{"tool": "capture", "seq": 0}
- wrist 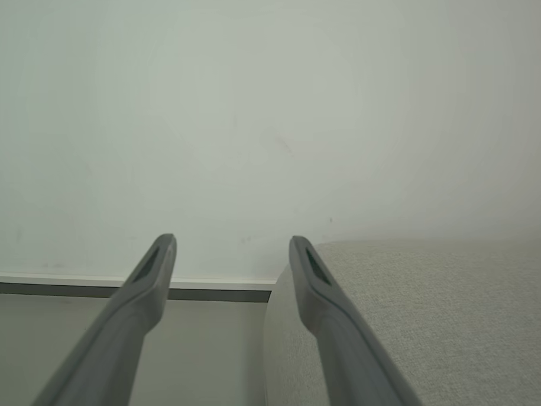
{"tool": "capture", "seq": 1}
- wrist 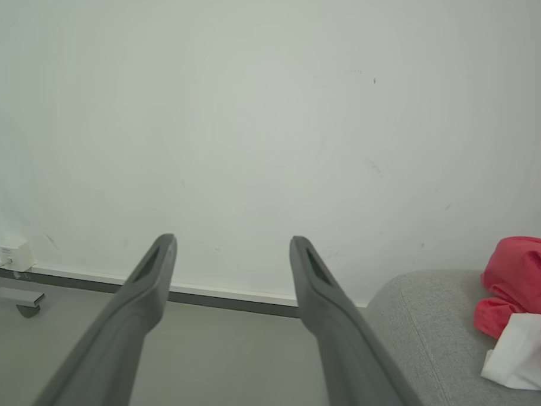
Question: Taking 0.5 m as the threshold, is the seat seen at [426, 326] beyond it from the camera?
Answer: nope

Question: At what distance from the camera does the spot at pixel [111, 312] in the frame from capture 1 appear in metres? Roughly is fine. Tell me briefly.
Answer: 0.07 m.

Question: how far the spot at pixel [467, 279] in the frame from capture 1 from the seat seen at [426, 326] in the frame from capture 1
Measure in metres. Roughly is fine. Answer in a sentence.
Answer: It comes to 0.11 m.

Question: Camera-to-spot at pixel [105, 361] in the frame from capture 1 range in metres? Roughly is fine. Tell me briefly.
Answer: 0.06 m or so.

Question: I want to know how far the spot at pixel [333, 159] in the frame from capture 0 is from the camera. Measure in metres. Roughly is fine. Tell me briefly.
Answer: 0.61 m, roughly.

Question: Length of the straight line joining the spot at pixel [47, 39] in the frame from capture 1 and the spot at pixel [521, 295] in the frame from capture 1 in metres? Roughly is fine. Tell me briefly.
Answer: 0.88 m or so.

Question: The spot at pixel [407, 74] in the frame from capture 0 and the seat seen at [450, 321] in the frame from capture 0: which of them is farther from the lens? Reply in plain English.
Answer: Probably the spot at pixel [407, 74] in the frame from capture 0.

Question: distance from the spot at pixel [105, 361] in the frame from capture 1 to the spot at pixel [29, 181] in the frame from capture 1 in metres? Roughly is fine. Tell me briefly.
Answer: Best guess: 0.87 m.

